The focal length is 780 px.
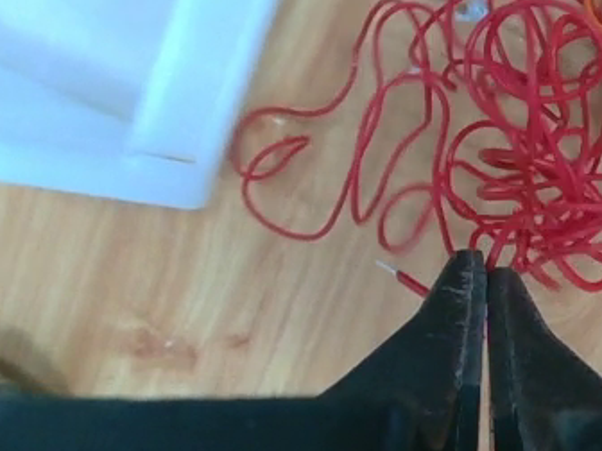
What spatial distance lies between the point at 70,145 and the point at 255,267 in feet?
0.255

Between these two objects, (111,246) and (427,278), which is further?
(111,246)

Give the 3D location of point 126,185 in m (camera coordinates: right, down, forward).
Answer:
(-0.049, -0.012, 0.245)

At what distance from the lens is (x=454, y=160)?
255 mm

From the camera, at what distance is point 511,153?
0.792 ft

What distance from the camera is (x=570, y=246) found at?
8.96 inches

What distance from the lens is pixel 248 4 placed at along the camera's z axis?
0.238m

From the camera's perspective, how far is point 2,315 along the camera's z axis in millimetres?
326

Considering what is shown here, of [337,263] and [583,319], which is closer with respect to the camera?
[583,319]

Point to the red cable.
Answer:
(524,127)

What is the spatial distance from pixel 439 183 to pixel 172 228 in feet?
0.327

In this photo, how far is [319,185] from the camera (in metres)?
0.276

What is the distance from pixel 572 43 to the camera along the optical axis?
233 mm

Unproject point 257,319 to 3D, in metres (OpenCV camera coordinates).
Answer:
(-0.014, 0.033, 0.292)

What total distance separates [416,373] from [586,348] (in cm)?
18.4

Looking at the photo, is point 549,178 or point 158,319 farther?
point 158,319

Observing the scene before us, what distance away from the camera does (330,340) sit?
283 millimetres

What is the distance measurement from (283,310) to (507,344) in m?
0.194
